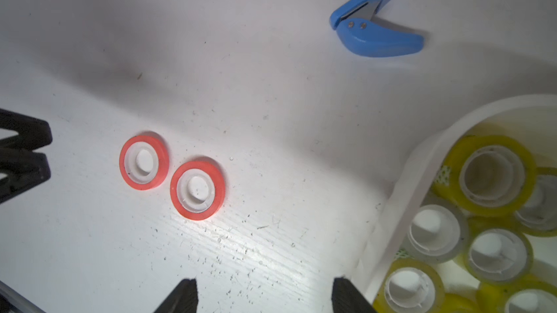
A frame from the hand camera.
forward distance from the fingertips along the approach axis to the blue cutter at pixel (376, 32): 12 centimeters
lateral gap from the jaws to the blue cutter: 8 centimeters right
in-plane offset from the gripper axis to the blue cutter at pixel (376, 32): 8 centimeters right / 10 centimeters up
